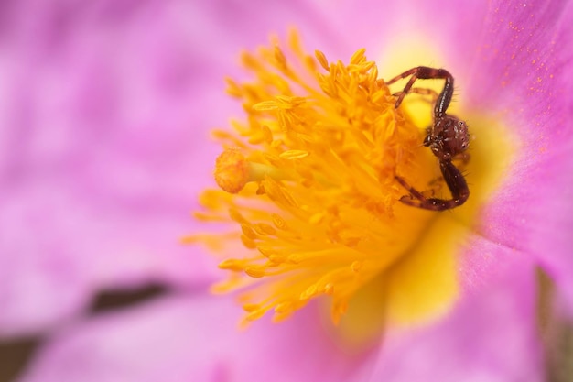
The physical width of the yellow flower center at (328, 192) comes out to 0.7 in.
The brown spider has a depth from the camera of 3.1 in.
